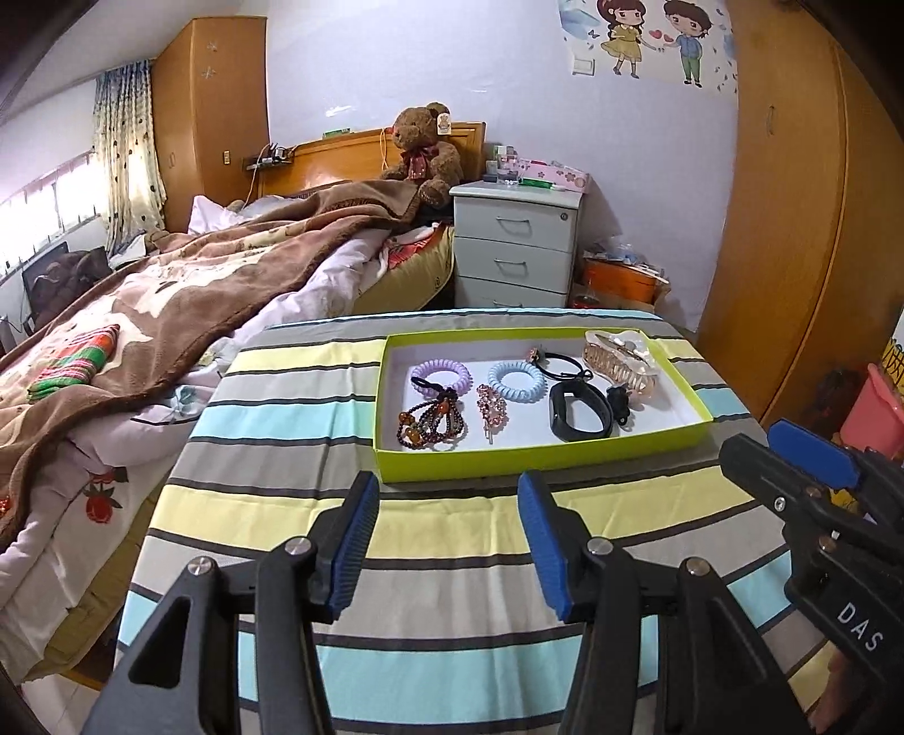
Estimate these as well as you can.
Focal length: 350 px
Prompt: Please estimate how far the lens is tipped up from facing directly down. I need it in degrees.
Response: 54

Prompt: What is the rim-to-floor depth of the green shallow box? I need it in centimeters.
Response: 3

